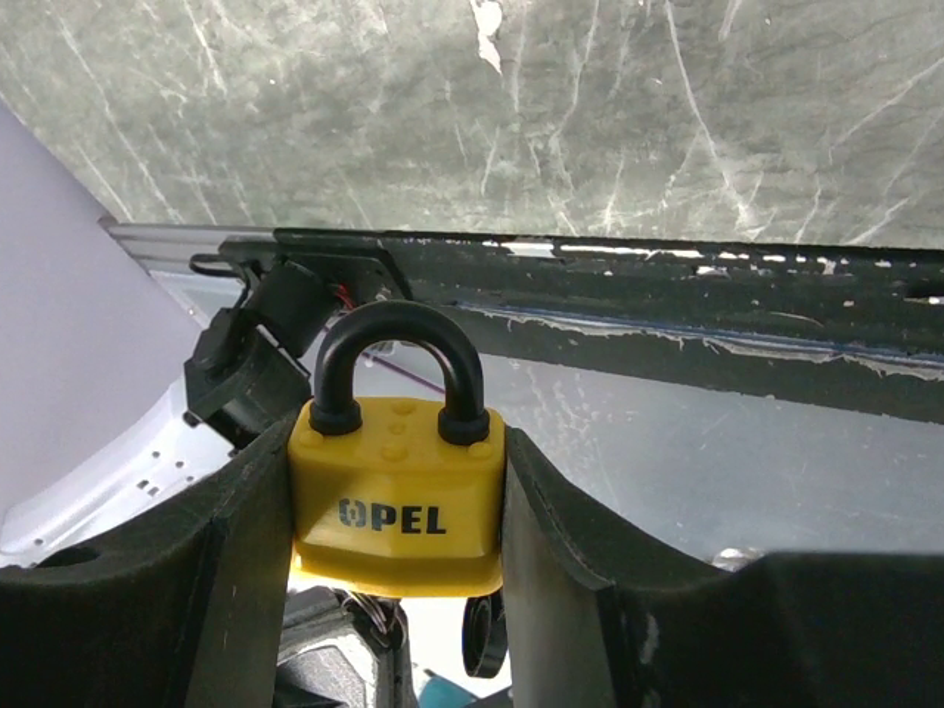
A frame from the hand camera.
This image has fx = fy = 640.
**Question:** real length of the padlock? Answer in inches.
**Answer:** Roughly 2.4 inches.

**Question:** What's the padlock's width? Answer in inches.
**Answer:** Maybe 1.6 inches.

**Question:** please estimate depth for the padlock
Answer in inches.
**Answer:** 4.8 inches from the camera.

